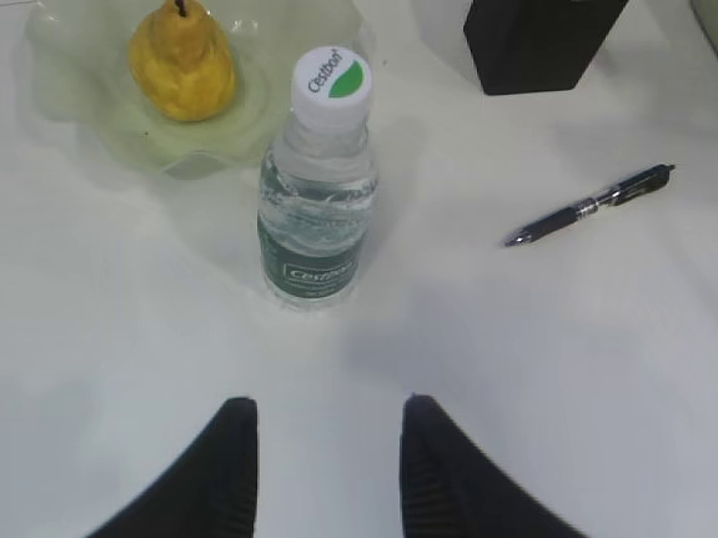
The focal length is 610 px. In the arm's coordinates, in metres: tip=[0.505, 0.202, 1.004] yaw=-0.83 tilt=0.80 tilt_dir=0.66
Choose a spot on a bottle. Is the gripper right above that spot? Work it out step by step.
Bottle: at (316, 201)
Spot straight below the gripper: (287, 518)
Error right in the image ~ 0.004 m
Error up in the image ~ 0.126 m
Image right, in the arm's axes = (cos(yaw), sin(yaw)) = (cos(-0.83), sin(-0.83)) = (0.675, -0.738)
Image up, in the arm's axes = (-sin(yaw), cos(yaw)) = (0.738, 0.675)
Move = error right * image right + error up * image up = 0.004 * (0.675, -0.738) + 0.126 * (0.738, 0.675) = (0.096, 0.082) m
Target = tip + move = (0.505, 0.202) + (0.096, 0.082) = (0.601, 0.284) m
Length of the move = sqrt(0.096**2 + 0.082**2) = 0.126 m
Lined up (within 0.02 m)? 0.126 >= 0.02, so no
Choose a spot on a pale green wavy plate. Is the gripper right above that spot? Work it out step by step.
Pale green wavy plate: at (83, 94)
Spot straight below the gripper: (287, 518)
Error right in the image ~ -0.144 m
Error up in the image ~ 0.259 m
Image right, in the arm's axes = (cos(yaw), sin(yaw)) = (cos(-0.83), sin(-0.83)) = (0.675, -0.738)
Image up, in the arm's axes = (-sin(yaw), cos(yaw)) = (0.738, 0.675)
Move = error right * image right + error up * image up = -0.144 * (0.675, -0.738) + 0.259 * (0.738, 0.675) = (0.094, 0.281) m
Target = tip + move = (0.505, 0.202) + (0.094, 0.281) = (0.599, 0.483) m
Length of the move = sqrt(0.094**2 + 0.281**2) = 0.296 m
Lined up (within 0.02 m)? 0.296 >= 0.02, so no
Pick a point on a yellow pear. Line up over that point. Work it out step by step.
Yellow pear: at (182, 64)
Spot straight below the gripper: (287, 518)
Error right in the image ~ -0.076 m
Error up in the image ~ 0.263 m
Image right, in the arm's axes = (cos(yaw), sin(yaw)) = (cos(-0.83), sin(-0.83)) = (0.675, -0.738)
Image up, in the arm's axes = (-sin(yaw), cos(yaw)) = (0.738, 0.675)
Move = error right * image right + error up * image up = -0.076 * (0.675, -0.738) + 0.263 * (0.738, 0.675) = (0.143, 0.234) m
Target = tip + move = (0.505, 0.202) + (0.143, 0.234) = (0.648, 0.436) m
Length of the move = sqrt(0.143**2 + 0.234**2) = 0.274 m
Lined up before moving (within 0.02 m)? 0.274 >= 0.02, so no
